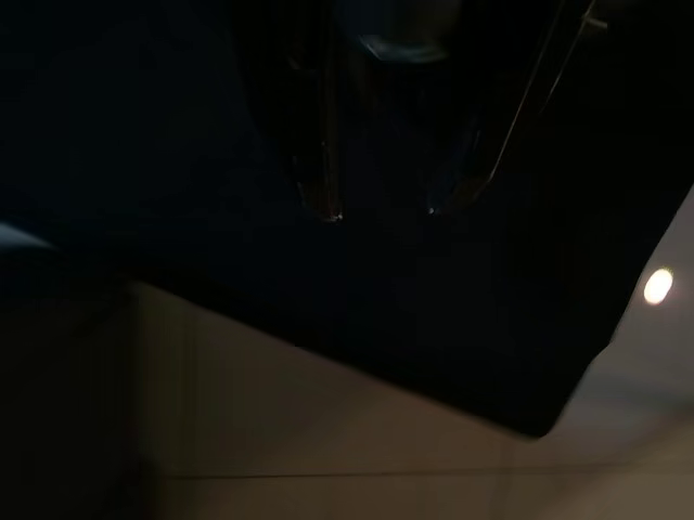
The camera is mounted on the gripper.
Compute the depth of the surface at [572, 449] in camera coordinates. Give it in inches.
That's 34.7 in.

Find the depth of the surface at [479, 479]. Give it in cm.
Around 86.4 cm.

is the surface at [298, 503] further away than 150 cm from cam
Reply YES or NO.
NO

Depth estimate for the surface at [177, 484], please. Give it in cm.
I'd estimate 80.8 cm.

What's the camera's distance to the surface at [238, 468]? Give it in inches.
It's 31.9 in away.

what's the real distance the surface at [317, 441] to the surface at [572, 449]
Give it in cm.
~52.0 cm

